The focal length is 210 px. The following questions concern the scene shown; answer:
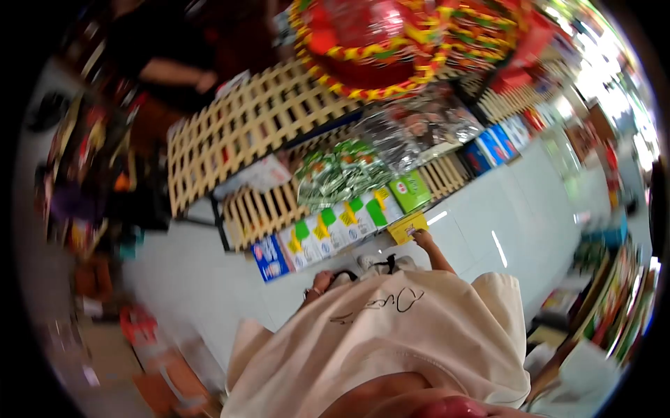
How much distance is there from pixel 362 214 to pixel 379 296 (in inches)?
25.71

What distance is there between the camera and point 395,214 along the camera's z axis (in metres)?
0.93

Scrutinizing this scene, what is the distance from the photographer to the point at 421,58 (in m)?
0.26

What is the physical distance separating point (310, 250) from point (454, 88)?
1.02 m

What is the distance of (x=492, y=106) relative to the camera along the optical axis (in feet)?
2.56

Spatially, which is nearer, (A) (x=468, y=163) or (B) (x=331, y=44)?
(B) (x=331, y=44)

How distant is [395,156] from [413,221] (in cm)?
60.0

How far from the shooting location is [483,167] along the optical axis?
93.1 centimetres

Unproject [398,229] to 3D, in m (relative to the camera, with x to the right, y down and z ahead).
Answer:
(0.348, 0.118, 1.244)

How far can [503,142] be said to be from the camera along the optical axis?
2.783 feet

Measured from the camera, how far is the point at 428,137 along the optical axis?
0.73 metres

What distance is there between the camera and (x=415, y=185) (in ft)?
2.95

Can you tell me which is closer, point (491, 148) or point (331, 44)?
point (331, 44)

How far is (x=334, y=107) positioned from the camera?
0.49 m

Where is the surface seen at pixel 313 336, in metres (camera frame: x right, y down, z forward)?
(-0.037, 0.174, 0.253)

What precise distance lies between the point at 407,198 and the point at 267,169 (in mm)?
580

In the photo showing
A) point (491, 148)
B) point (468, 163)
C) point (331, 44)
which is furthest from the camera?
point (468, 163)

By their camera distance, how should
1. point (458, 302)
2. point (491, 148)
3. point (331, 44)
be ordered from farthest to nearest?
point (491, 148)
point (331, 44)
point (458, 302)

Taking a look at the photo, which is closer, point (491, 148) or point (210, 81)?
point (210, 81)

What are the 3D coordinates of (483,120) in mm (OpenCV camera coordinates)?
(643, -401, 737)

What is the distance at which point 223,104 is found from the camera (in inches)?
21.11

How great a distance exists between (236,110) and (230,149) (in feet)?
0.44

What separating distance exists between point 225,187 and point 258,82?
465 mm
